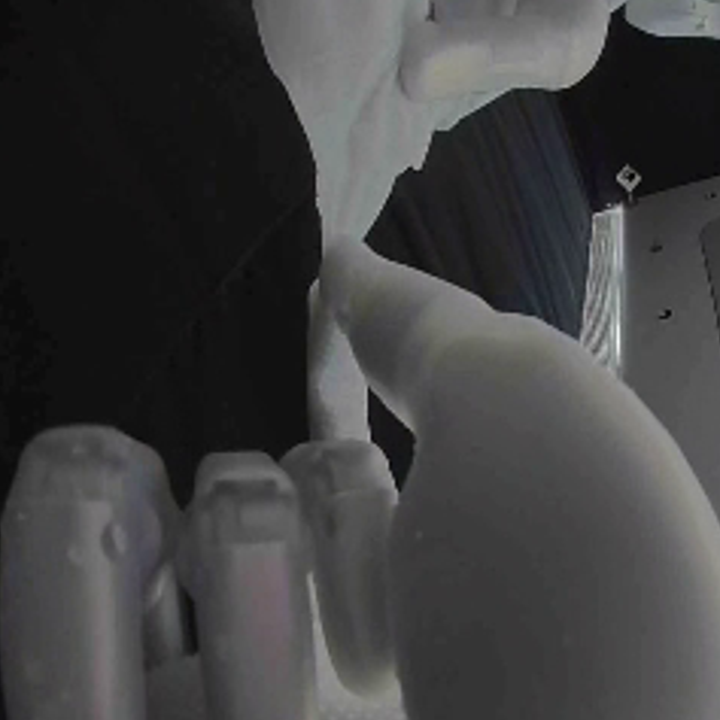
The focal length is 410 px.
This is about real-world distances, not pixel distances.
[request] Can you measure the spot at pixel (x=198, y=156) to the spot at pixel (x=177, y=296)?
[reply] Approximately 180mm.
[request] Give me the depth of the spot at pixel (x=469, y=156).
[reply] Looks like 1222mm.
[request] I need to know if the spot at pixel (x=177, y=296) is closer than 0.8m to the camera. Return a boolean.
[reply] True
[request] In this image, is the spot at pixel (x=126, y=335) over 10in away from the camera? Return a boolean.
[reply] True
